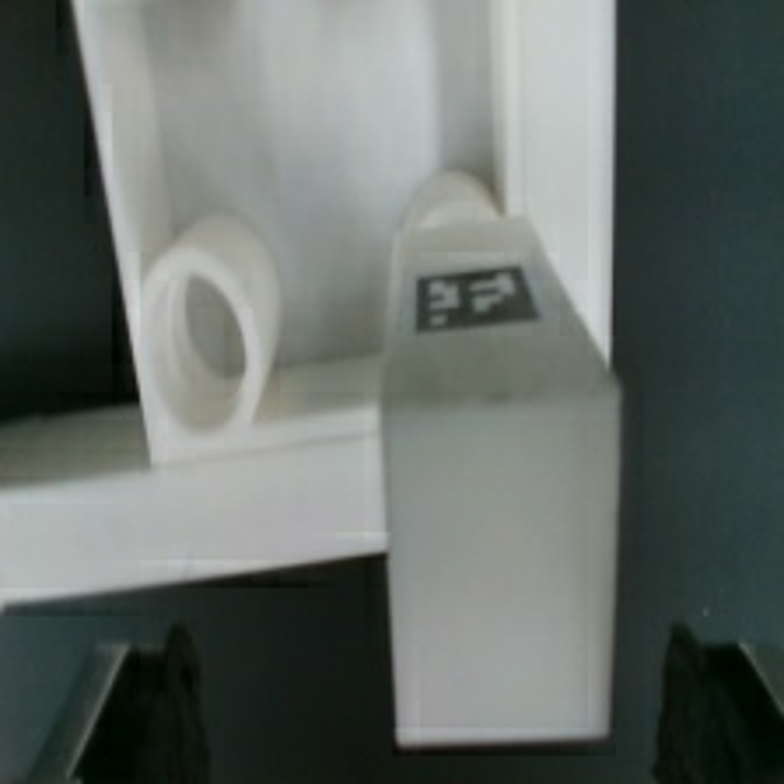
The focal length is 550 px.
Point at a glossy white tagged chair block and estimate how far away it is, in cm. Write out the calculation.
Pixel: (498, 491)
Edge pixels: (386, 460), (617, 460)
Size in the image = 617 - 386 = 231 px
Physical size: about 3.0 cm
Depth = focal length * physical size / size in the image = 550 * 3.0 / 231 = 7.1 cm
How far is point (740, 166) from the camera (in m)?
0.160
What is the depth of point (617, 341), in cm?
17.2
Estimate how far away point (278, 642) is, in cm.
19.8
